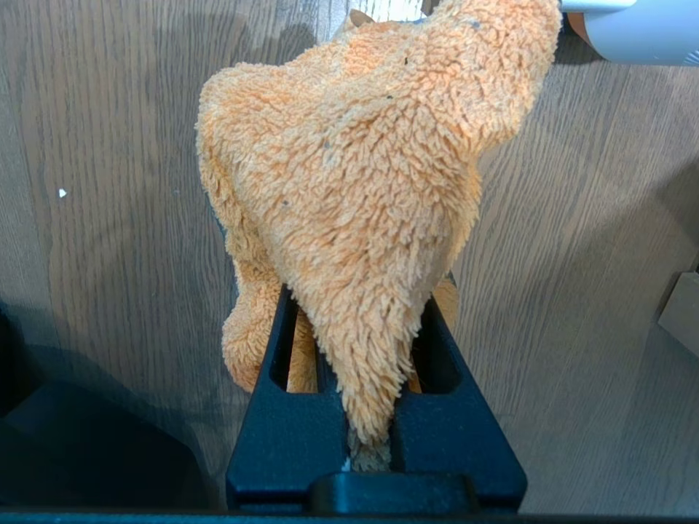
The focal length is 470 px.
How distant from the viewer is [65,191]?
0.40 metres

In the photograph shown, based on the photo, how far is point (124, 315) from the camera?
45.1 centimetres

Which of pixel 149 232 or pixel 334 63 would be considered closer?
pixel 334 63

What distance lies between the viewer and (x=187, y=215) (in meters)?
0.41

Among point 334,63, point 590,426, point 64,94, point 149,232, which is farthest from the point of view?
point 590,426

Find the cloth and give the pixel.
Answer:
(354,183)

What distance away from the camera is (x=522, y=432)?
56.6 cm

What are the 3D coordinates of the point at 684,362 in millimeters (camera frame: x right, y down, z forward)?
(366, 111, 537)

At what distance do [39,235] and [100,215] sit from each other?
66 mm

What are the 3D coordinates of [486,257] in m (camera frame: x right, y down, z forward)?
(0.128, -0.004, 0.460)

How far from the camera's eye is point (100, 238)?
0.42 m

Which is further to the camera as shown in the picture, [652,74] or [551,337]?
[551,337]

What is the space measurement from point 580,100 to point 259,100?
1.196ft

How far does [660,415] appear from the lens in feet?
1.87

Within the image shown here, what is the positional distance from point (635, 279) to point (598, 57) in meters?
0.22

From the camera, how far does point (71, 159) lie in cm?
38.5

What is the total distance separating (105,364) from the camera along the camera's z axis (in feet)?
1.56

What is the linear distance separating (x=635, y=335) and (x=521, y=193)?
0.22m
